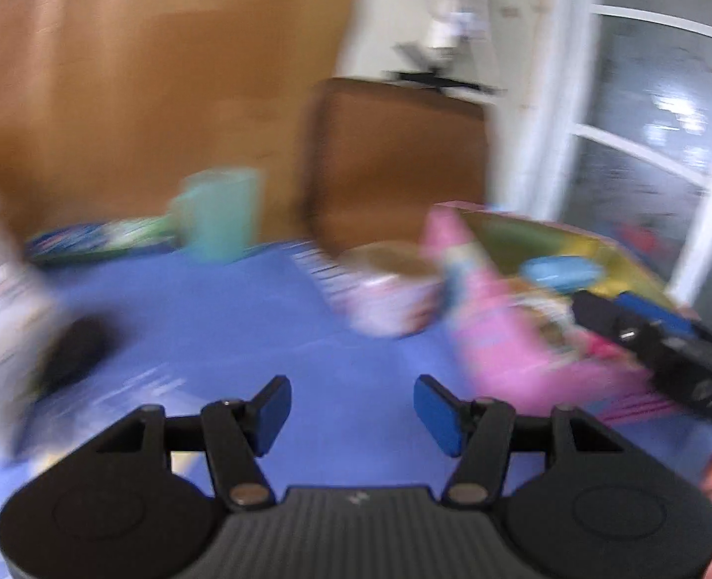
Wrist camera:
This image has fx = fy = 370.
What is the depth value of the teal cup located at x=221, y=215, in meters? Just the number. 0.396
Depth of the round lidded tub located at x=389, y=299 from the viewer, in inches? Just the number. 12.0
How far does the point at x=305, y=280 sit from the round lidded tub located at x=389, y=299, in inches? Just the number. 4.7
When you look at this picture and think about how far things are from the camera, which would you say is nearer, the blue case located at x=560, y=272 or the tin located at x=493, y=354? tin
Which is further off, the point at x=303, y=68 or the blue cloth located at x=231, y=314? point at x=303, y=68
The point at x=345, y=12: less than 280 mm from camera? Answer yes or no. no
